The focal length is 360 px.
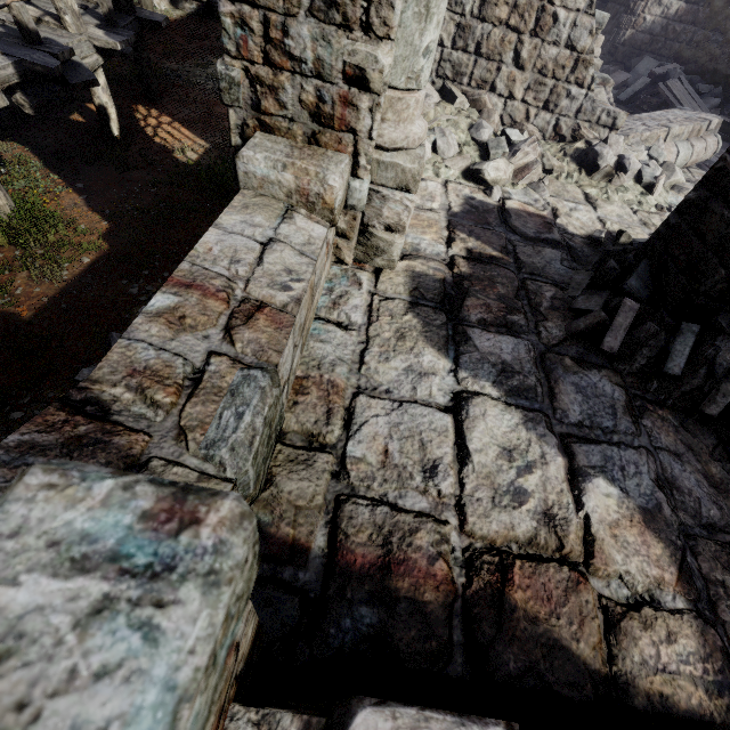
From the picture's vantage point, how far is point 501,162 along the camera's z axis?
629 centimetres

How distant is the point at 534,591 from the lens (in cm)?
245

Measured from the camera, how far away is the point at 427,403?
127 inches

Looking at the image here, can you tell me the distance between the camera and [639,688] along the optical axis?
2221 millimetres

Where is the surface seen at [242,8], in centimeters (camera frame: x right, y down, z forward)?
(-89, -257, 263)

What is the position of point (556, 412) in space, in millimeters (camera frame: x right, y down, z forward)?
(1805, 447, 3449)

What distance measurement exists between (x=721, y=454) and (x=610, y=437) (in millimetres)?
1181

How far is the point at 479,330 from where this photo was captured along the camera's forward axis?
3.98 m

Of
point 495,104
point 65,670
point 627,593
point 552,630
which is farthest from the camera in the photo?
point 495,104

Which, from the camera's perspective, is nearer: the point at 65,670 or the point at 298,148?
the point at 65,670

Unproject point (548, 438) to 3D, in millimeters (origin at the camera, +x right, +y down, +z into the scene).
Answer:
(1627, 654, 3244)

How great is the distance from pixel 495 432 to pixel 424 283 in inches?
78.0

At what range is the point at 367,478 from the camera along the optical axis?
2.71m

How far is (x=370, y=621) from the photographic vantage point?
2.17m

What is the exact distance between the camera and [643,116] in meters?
9.23

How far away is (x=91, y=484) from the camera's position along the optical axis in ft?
1.43

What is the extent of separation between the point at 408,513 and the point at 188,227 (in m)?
7.12

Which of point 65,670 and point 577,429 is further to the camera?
point 577,429

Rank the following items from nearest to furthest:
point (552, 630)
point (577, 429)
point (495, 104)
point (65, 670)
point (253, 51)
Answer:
point (65, 670)
point (552, 630)
point (253, 51)
point (577, 429)
point (495, 104)

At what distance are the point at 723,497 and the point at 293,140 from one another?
16.2ft

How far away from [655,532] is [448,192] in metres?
5.29

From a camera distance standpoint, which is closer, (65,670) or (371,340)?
(65,670)

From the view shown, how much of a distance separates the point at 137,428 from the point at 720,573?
13.5 ft
